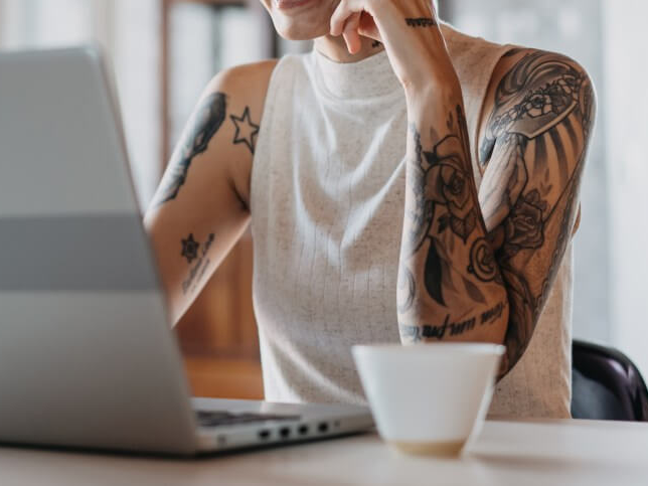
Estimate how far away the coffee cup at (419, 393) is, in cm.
74.9
